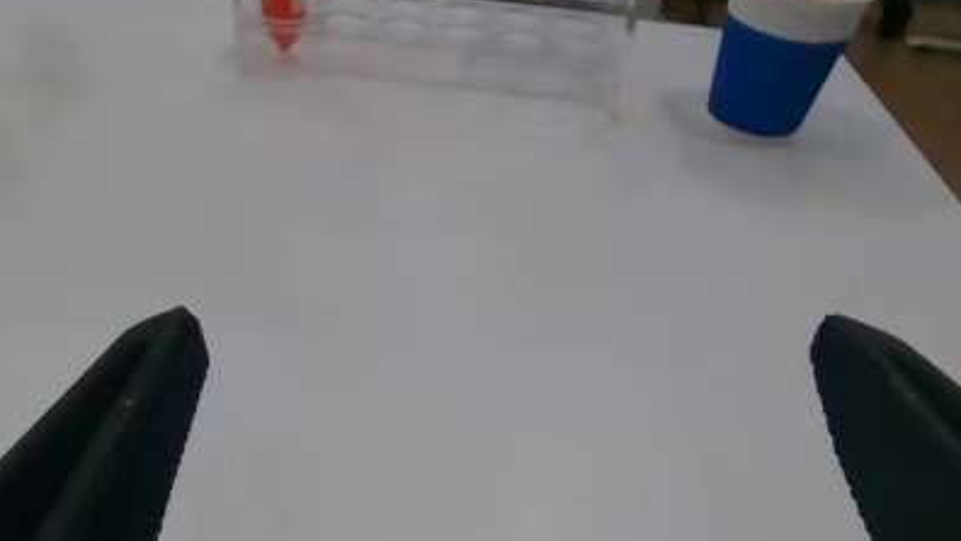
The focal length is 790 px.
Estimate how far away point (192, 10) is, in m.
0.557
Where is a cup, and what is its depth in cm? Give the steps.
Location: (787, 23)
Edges: (724, 35), (835, 57)
Apparent size = sqrt((835 - 724)^2 + (57 - 35)^2) = 113 px
Physical size: about 6.3 cm
Distance = focal length * physical size / apparent size = 790 * 6.3 / 113 = 44.0 cm
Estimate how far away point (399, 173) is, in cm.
42.7
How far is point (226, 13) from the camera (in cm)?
55.7
